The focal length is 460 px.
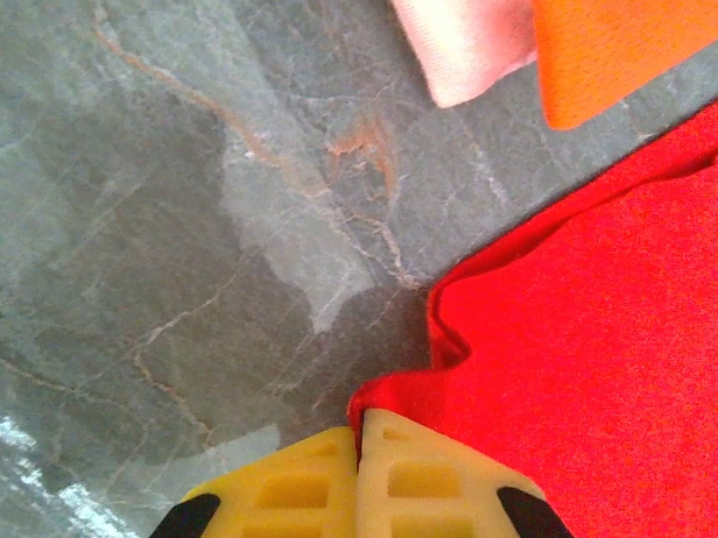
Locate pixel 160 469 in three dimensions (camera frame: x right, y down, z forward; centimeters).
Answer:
(-4.2, 4.2, 9.5)

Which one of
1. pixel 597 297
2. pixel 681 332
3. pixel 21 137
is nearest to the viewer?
pixel 21 137

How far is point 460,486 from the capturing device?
0.066 meters

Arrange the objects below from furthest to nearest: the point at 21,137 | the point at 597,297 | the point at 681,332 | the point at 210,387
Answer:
the point at 681,332
the point at 597,297
the point at 210,387
the point at 21,137

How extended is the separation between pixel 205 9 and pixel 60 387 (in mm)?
73

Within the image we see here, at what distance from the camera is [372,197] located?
101 millimetres

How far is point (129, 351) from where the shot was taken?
0.286 feet

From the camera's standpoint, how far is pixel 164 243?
8.6 centimetres

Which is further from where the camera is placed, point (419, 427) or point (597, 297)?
point (597, 297)

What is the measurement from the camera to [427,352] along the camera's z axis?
0.117 metres

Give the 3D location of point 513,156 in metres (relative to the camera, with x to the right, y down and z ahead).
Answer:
(0.039, -0.028, 0.114)

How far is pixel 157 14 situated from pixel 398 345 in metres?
0.084

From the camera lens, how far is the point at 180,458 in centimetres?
9.6

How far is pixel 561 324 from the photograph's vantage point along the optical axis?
13.3 centimetres

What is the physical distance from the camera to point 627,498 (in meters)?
0.167

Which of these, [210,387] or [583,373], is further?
[583,373]

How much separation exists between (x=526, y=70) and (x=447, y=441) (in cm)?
8.8

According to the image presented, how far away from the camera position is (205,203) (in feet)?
0.285

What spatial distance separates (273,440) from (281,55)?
8.2cm

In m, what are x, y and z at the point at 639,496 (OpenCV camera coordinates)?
(0.103, 0.084, 0.169)

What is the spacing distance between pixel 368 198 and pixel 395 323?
0.031 meters

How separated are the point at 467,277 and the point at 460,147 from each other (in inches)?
1.25

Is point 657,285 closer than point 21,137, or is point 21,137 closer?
point 21,137
